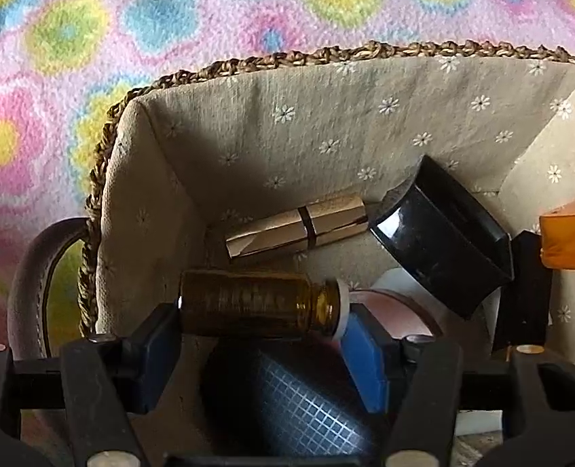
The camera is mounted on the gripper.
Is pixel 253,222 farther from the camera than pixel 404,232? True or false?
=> true
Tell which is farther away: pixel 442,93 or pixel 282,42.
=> Pixel 282,42 lies farther out.
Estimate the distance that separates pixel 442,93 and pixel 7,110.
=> roughly 21.5 cm
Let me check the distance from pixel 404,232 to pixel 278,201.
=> About 7.3 cm apart.
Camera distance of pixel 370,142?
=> Around 22.7 cm.
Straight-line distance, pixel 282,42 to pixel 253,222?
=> They're about 9.3 cm apart.
